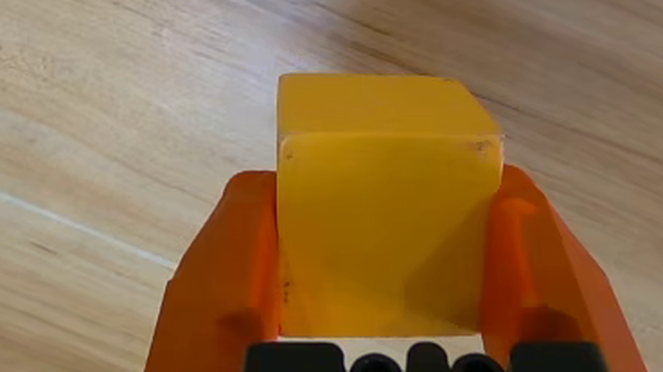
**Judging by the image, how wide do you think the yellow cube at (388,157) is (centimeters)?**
The yellow cube at (388,157): about 3.8 cm.

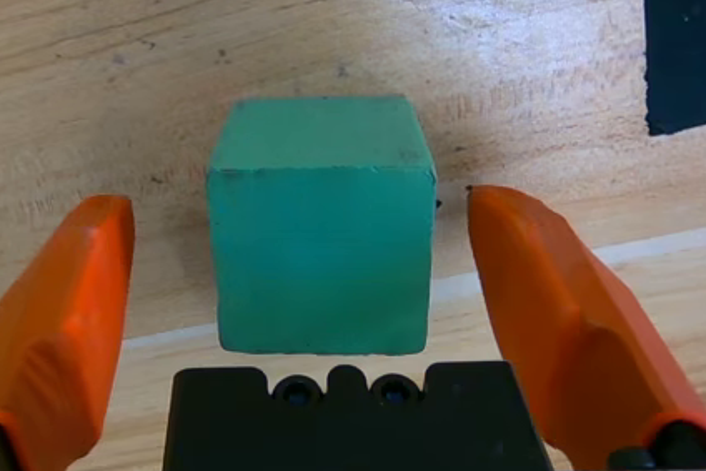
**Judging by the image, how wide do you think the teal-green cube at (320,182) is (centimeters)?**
The teal-green cube at (320,182): about 3.9 cm.

